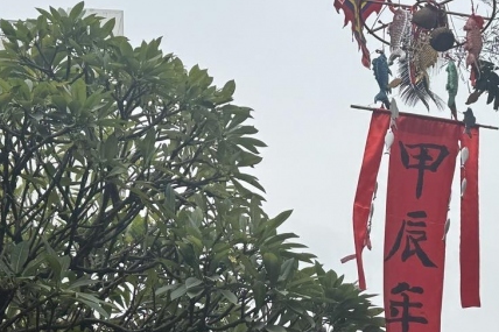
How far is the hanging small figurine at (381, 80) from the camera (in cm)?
578.1
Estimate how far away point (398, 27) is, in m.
5.879
